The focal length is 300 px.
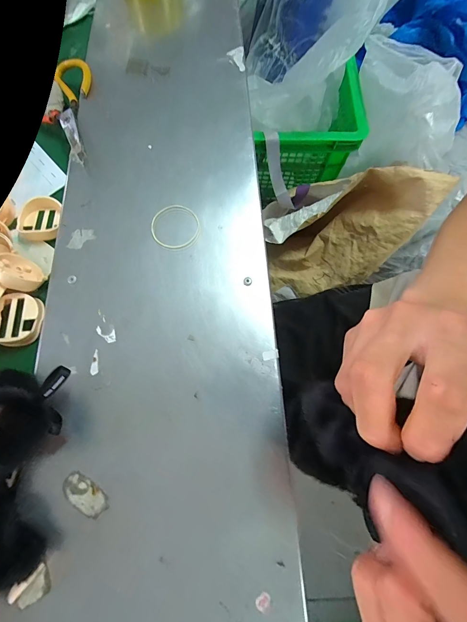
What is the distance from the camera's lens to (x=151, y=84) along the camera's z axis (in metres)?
0.389

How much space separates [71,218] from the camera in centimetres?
33.2

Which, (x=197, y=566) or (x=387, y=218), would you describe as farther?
(x=387, y=218)

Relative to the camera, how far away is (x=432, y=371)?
0.144 m

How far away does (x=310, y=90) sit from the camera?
0.535 meters

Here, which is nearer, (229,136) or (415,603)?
(415,603)

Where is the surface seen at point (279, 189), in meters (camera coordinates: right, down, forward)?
(0.103, -0.282, 0.671)

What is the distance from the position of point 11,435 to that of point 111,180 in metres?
0.283

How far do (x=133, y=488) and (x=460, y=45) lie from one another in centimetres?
128.1

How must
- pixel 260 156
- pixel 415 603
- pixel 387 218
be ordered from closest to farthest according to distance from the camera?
pixel 415 603
pixel 387 218
pixel 260 156

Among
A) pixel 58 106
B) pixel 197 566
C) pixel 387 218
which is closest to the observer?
pixel 197 566

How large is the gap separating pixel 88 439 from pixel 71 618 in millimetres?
122

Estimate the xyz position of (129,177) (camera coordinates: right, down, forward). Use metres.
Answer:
(-0.131, -0.167, 0.352)

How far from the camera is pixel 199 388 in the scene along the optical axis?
0.296 meters

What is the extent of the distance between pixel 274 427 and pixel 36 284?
28.7 cm

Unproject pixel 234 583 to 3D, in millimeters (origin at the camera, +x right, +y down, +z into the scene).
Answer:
(-1, 214, 263)

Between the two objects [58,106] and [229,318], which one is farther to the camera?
[58,106]

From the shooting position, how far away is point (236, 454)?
283 millimetres

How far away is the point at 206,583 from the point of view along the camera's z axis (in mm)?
263

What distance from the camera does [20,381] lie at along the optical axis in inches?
10.27

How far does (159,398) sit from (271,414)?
0.348ft

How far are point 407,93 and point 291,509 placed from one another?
678 mm

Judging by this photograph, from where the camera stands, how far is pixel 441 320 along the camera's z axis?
0.167 m
